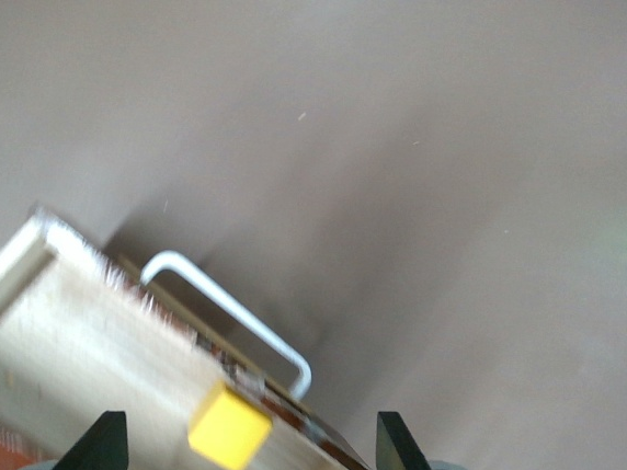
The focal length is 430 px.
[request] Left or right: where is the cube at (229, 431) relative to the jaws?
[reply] left
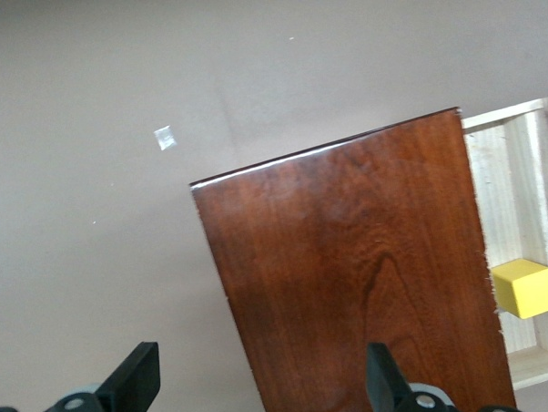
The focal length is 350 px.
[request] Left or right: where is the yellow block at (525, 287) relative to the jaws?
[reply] right
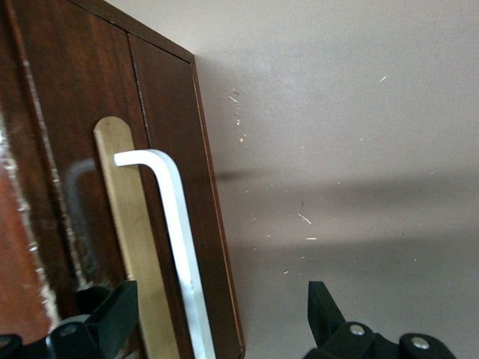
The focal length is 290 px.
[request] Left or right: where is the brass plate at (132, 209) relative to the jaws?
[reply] left
